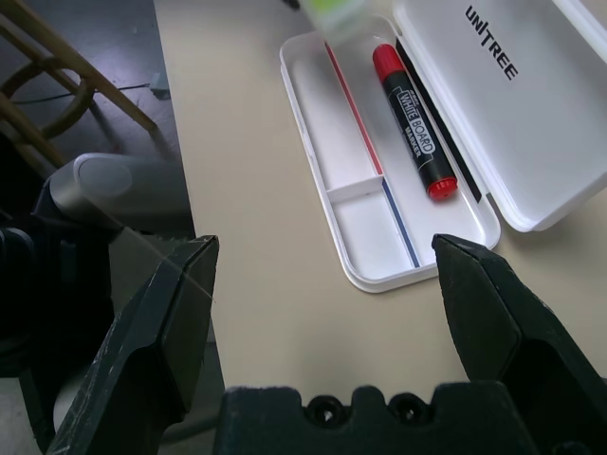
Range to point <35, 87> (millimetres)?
Measured from the camera, point <35, 87> is 1406 mm away.
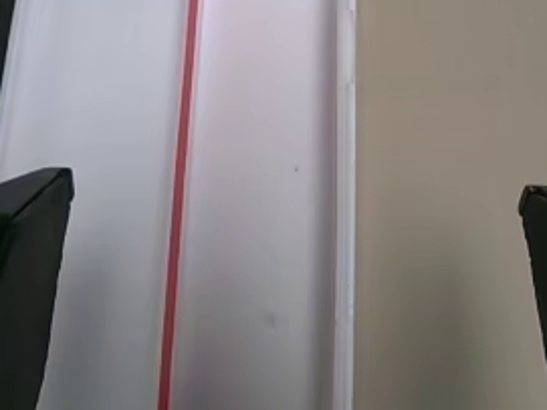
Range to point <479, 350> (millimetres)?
Measured from the camera, point <479, 350> is 176 mm away.
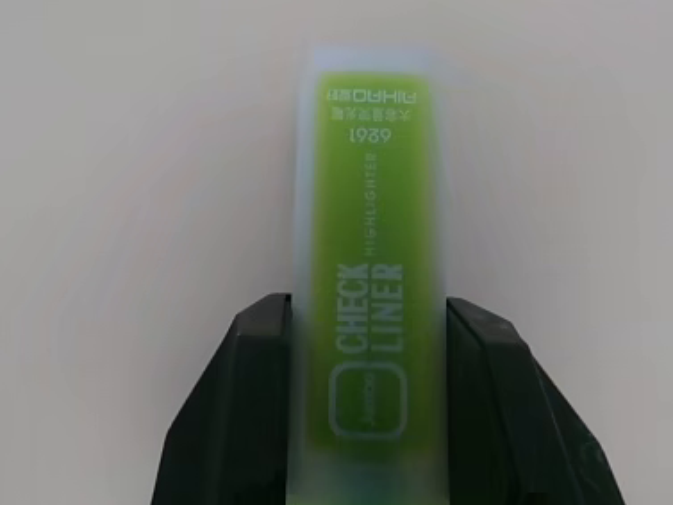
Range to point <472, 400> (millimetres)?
Measured from the camera, point <472, 400> is 93 mm away.
